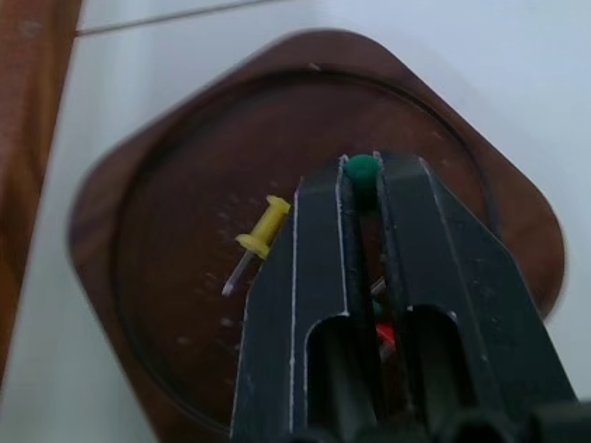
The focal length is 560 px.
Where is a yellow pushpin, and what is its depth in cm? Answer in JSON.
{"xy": [254, 243], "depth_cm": 12.6}
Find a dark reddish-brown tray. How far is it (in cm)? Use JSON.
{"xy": [164, 205], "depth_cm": 13.3}
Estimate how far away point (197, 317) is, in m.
0.120
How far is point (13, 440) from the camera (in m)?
0.115
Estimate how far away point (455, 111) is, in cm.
14.3
